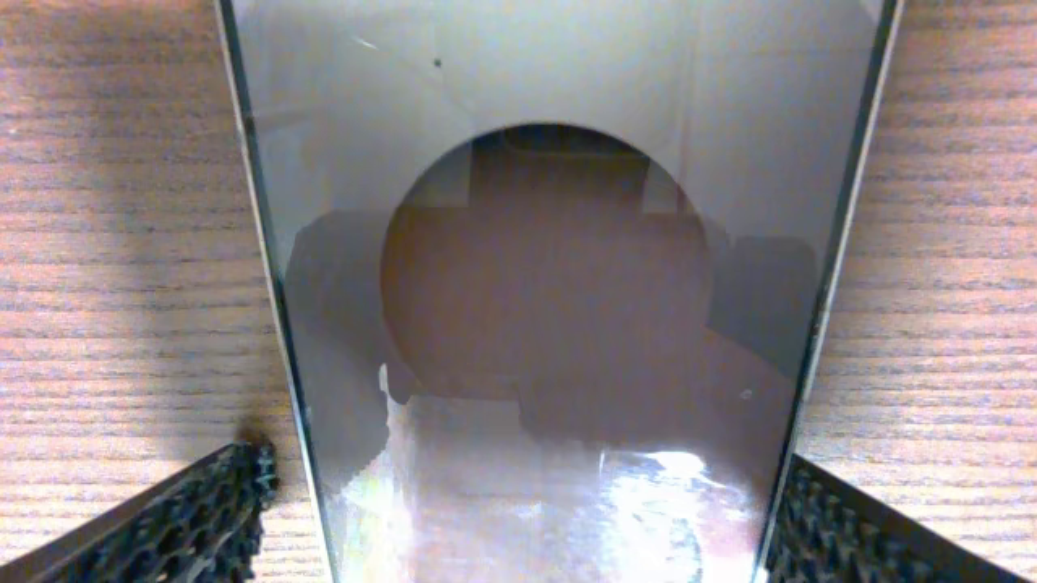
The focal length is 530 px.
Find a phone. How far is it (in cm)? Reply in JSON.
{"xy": [556, 172], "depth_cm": 7.2}
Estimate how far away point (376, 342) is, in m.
0.082
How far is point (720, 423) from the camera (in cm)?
8.8
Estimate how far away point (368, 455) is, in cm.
9.1
